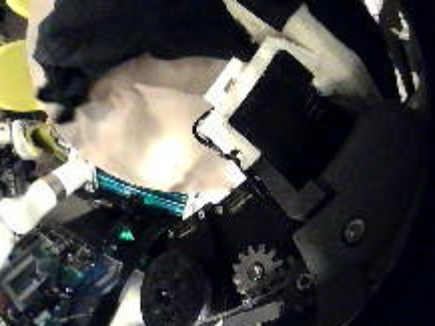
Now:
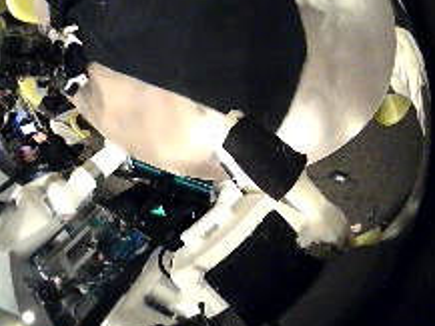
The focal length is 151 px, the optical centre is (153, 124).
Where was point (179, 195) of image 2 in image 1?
[146, 217]
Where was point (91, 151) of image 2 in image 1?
[44, 168]
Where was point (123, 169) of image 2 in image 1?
[86, 188]
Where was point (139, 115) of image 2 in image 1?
[123, 123]
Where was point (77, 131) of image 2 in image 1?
[31, 146]
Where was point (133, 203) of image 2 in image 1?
[97, 226]
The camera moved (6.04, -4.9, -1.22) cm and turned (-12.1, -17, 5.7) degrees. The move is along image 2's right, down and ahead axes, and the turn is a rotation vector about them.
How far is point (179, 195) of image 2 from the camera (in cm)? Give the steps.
Same point in image 1: (146, 217)
Lens distortion: too large to triangulate
Depth ≈ 50.3 cm
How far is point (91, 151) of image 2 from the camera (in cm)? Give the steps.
Same point in image 1: (44, 168)
Lens distortion: too large to triangulate
Depth ≈ 156.1 cm
